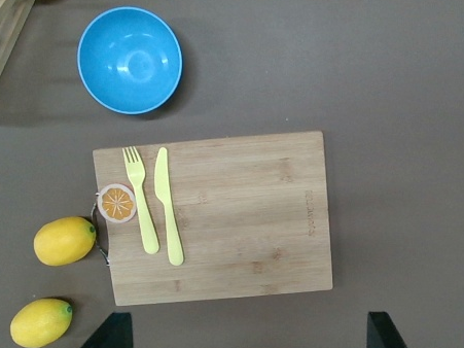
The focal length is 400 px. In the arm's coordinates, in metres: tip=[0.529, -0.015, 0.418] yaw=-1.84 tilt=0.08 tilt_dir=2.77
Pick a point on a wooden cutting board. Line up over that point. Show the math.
Wooden cutting board: at (248, 194)
Where the gripper would land: (271, 164)
Gap right in the picture ~ -0.033 m
Gap up in the picture ~ -0.041 m
Picture right, in the arm's axes = (cos(yaw), sin(yaw)) = (cos(-1.84), sin(-1.84)) = (-0.266, -0.964)
Picture up, in the arm's axes = (-sin(yaw), cos(yaw)) = (0.964, -0.266)
Move = gap right * picture right + gap up * picture up = -0.033 * (-0.266, -0.964) + (-0.041) * (0.964, -0.266) = (-0.031, 0.043) m
Target = tip + move = (0.529, -0.015) + (-0.031, 0.043) = (0.498, 0.028) m
Length of the move = sqrt((-0.031)**2 + 0.043**2) = 0.053 m
Lined up before the move (within 0.02 m)? 0.053 >= 0.02, so no
